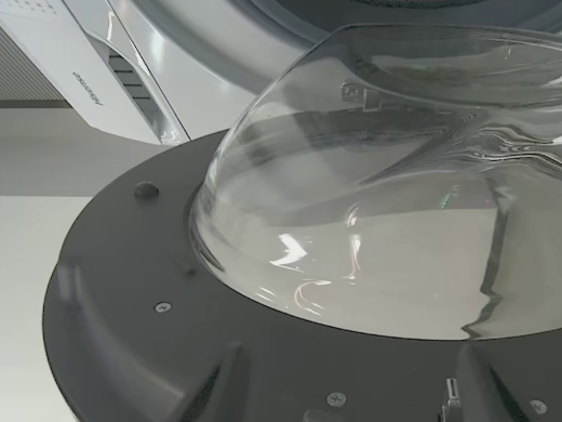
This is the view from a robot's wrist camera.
Find the depth of pixel (52, 39).
A. 154.3 cm B. 52.3 cm C. 265.2 cm D. 89.8 cm
=> B.
How far apart are pixel (52, 39) and pixel (89, 29) in real space, point to point?
A. 4.8 cm B. 3.1 cm C. 2.0 cm
=> A.
Is the distance from the camera to pixel (89, 29) smaller than the distance from the camera to pixel (556, 15)?
A. Yes B. No
=> B.
Which has the larger distance to the camera, pixel (435, 4) or pixel (192, 120)?
A. pixel (435, 4) B. pixel (192, 120)
=> B.
Tell me the distance between pixel (556, 15) and pixel (435, 4).
A. 5.4 cm B. 2.8 cm C. 10.5 cm
=> C.
